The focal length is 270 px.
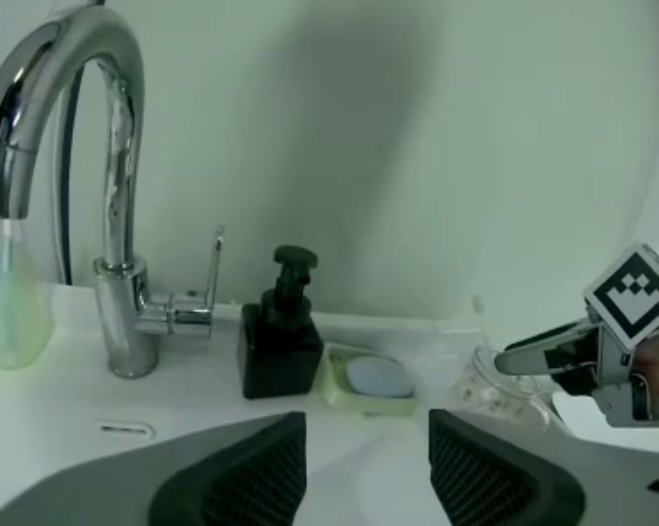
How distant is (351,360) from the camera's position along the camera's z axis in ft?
0.939

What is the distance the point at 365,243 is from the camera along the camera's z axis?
15.78 inches

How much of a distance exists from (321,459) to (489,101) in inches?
20.52

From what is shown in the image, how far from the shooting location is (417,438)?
0.791 ft

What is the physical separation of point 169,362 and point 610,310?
16.04 inches

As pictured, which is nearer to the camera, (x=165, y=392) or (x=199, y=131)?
(x=165, y=392)

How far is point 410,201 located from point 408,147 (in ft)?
0.257

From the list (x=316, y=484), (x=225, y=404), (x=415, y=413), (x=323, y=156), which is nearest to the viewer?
(x=316, y=484)

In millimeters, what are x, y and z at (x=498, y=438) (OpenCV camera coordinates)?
(45, 48, 55)

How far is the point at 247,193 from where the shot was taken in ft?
1.131

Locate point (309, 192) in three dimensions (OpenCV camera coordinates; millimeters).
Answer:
(-28, -96, 358)

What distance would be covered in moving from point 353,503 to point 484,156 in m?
0.486

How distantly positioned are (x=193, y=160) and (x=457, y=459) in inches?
15.03

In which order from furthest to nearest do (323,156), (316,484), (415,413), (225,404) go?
(323,156) → (415,413) → (225,404) → (316,484)

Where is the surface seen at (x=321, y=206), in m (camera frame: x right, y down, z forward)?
(-0.012, -0.079, 0.369)

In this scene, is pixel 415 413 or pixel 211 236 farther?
pixel 211 236

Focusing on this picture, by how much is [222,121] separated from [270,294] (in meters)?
0.230

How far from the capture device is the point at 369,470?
0.656 feet

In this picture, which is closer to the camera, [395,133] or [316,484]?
[316,484]

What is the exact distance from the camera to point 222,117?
30.6 centimetres

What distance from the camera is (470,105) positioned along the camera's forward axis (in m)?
0.341

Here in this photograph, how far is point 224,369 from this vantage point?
25.5 cm

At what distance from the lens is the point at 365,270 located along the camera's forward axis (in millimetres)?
419
